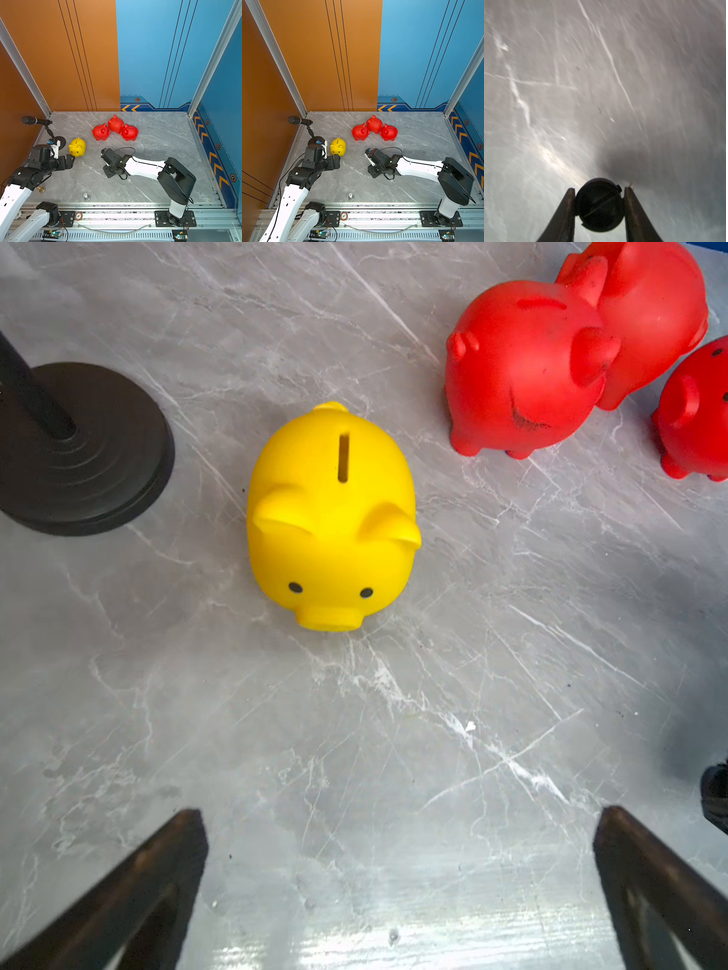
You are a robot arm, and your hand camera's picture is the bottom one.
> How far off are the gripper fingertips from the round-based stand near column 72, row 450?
About 29.6 centimeters straight-line.
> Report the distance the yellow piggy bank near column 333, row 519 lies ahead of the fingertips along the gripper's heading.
The yellow piggy bank near column 333, row 519 is 12.8 centimeters ahead.
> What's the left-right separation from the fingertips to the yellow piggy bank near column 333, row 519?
3.4 centimeters to the left, approximately.
